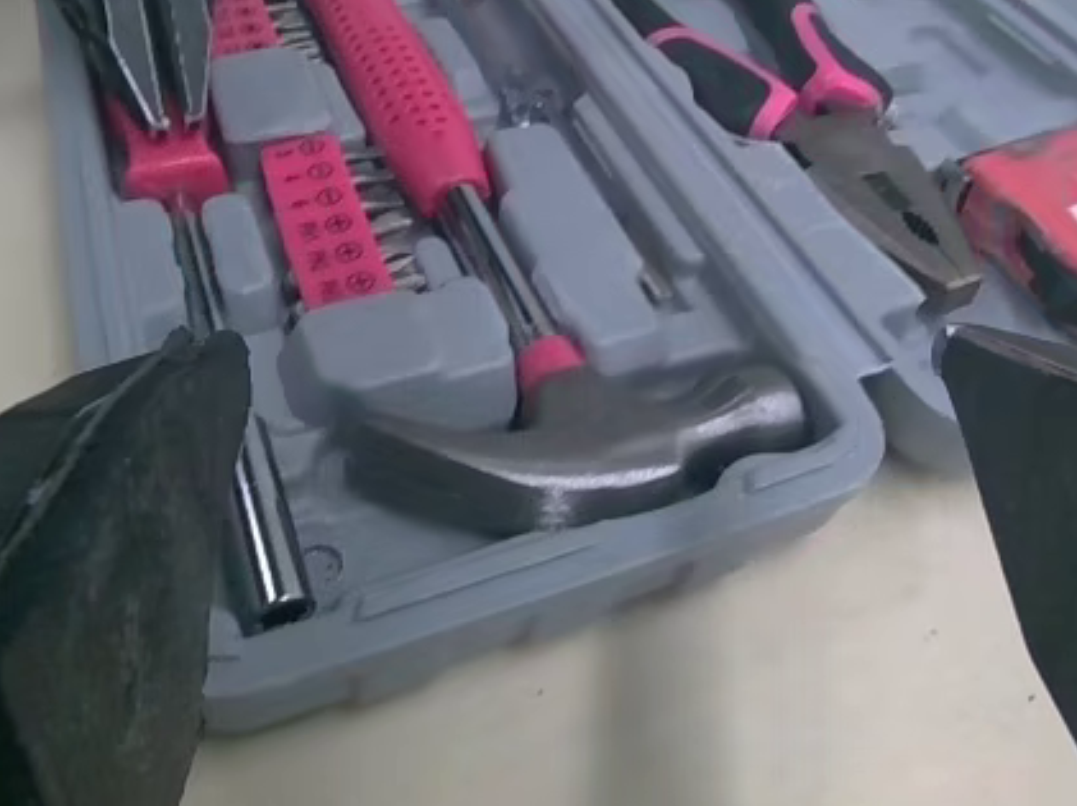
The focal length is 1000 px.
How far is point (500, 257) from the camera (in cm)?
18.9
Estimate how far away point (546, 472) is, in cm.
15.1
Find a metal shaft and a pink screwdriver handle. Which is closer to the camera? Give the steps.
Metal shaft: at (269, 553), depth ≈ 14.1 cm
Pink screwdriver handle: at (402, 93), depth ≈ 21.5 cm
Depths: 14.1 < 21.5
Answer: metal shaft
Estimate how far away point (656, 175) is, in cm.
20.6
